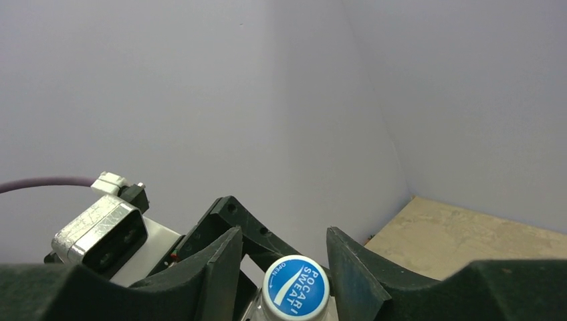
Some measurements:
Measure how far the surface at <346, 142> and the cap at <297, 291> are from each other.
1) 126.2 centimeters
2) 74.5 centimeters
2)
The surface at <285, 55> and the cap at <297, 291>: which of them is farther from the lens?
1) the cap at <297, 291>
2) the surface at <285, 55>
2)
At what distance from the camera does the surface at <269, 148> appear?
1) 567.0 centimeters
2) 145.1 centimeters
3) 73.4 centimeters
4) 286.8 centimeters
3)
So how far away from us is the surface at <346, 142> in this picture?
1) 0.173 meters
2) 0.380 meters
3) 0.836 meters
3)
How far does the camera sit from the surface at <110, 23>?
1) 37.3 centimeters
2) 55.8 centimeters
2)
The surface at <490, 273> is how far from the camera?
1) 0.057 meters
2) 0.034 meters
2)
